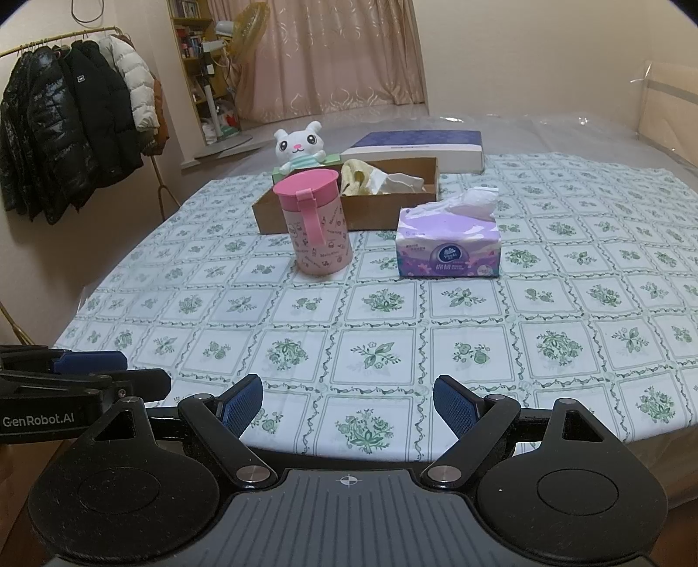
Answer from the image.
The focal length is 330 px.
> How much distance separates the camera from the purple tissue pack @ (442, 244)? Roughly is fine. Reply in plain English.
The depth of the purple tissue pack @ (442, 244) is 39 cm.
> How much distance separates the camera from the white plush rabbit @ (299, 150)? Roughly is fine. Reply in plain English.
The depth of the white plush rabbit @ (299, 150) is 75 cm.
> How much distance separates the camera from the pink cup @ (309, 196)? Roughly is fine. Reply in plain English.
The depth of the pink cup @ (309, 196) is 40 cm.
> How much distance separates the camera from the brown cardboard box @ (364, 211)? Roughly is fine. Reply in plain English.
The depth of the brown cardboard box @ (364, 211) is 54 cm.
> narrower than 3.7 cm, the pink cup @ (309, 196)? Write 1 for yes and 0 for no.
0
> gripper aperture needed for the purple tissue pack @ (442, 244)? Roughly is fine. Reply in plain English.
The breadth of the purple tissue pack @ (442, 244) is about 8 cm.
